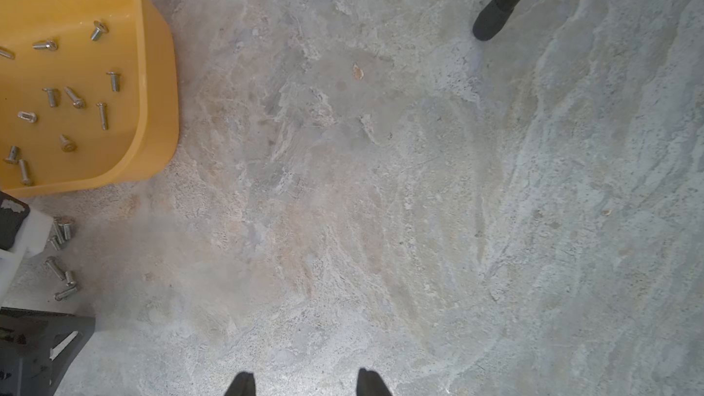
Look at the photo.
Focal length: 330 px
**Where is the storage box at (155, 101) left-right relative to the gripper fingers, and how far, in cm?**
left 11.0 centimeters

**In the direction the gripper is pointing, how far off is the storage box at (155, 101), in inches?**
around 6.9 inches

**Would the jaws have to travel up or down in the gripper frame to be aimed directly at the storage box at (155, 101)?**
up

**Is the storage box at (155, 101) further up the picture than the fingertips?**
yes

